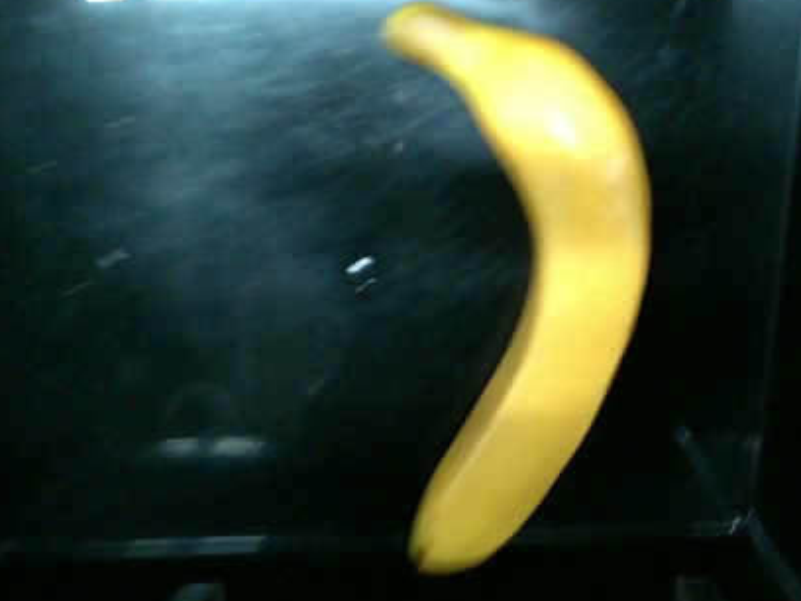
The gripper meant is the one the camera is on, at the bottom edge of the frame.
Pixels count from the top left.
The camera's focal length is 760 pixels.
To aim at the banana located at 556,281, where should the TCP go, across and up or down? 27 millimetres right and 64 millimetres up, then it's aligned.
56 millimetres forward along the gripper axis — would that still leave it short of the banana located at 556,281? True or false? True
